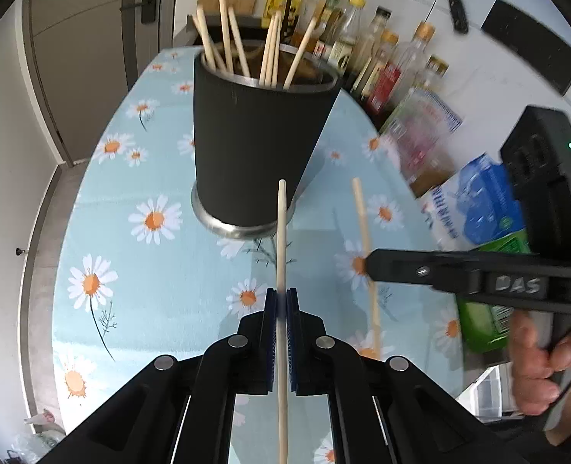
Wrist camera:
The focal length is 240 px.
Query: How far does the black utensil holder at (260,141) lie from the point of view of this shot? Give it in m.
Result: 0.146m.
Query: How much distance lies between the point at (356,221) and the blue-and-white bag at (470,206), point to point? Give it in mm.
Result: 159mm.
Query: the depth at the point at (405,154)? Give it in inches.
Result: 12.3in.
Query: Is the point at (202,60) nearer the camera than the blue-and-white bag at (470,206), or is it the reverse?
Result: The point at (202,60).
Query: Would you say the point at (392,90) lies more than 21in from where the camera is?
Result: No.
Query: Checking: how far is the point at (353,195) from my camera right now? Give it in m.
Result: 0.316m.
